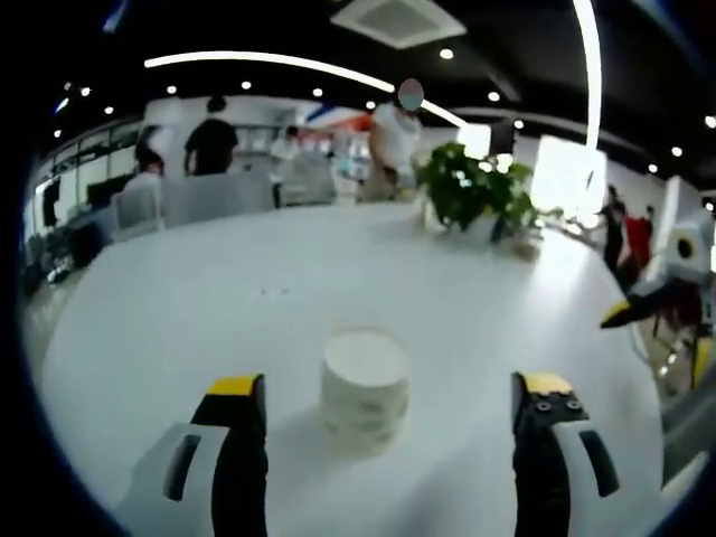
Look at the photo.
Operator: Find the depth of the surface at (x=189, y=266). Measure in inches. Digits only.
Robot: 14.7
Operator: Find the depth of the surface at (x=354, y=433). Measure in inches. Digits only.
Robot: 5.3
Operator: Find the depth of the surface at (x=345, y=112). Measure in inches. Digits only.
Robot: 180.3
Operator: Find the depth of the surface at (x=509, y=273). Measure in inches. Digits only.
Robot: 21.2
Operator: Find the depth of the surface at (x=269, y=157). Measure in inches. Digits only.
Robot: 156.4
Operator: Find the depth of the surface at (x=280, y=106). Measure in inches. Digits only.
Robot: 143.8
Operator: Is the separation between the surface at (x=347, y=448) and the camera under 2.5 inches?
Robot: no
